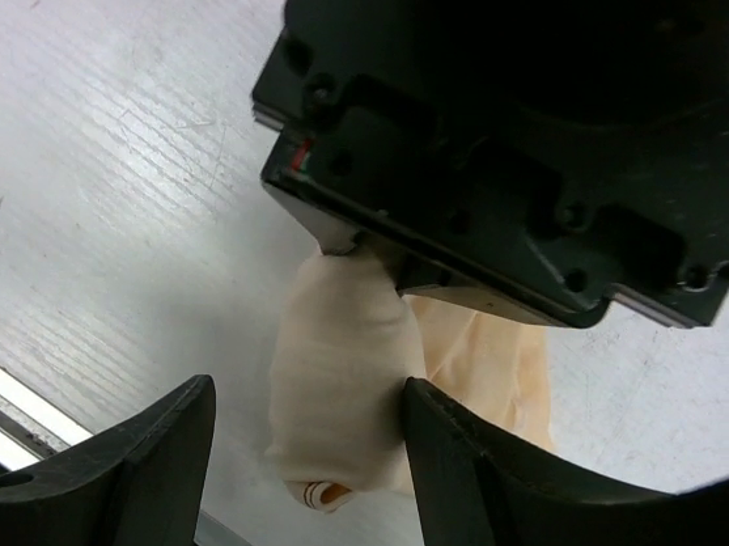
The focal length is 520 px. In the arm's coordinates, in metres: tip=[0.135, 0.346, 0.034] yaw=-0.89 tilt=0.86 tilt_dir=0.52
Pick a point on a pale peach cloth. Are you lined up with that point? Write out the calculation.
Pale peach cloth: at (352, 339)
Going straight down, the gripper lands at: (297, 377)
Offset right in the image: about 0.014 m
Offset up in the image: about 0.011 m
Image right, in the arm's axes = (cos(yaw), sin(yaw)) = (cos(-0.89), sin(-0.89)) = (0.629, -0.777)
Image up, in the arm's axes = (-sin(yaw), cos(yaw)) = (0.777, 0.629)
Move = offset right * image right + offset up * image up = 0.014 * (0.629, -0.777) + 0.011 * (0.777, 0.629) = (0.017, -0.004) m
New position = tip + move = (0.135, 0.346) + (0.017, -0.004) = (0.152, 0.342) m
Length of the move = sqrt(0.017^2 + (-0.004)^2) = 0.017 m
Lined up (within 0.02 m)? 0.017 < 0.02, so yes
